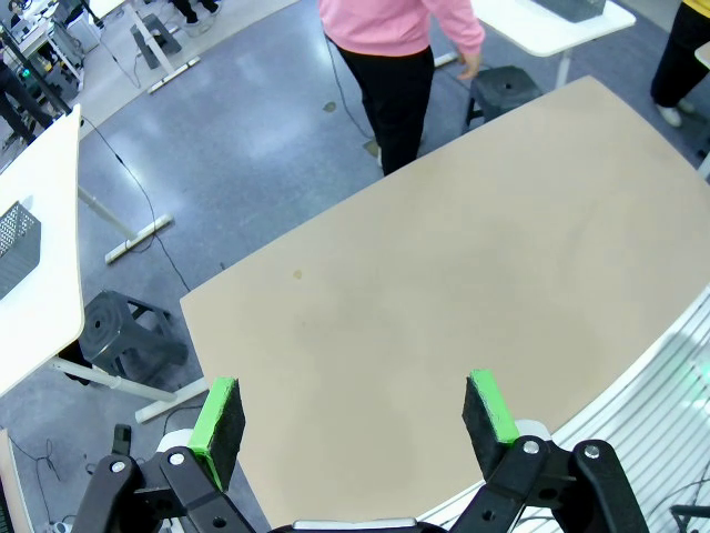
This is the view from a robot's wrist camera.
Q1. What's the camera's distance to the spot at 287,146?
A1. 7.1 ft

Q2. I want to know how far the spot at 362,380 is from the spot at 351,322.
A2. 0.4 ft

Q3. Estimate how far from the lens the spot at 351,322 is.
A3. 2.4 ft

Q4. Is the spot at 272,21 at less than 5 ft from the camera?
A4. No

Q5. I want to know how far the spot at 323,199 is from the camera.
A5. 6.5 ft

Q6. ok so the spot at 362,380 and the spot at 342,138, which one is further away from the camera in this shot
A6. The spot at 342,138

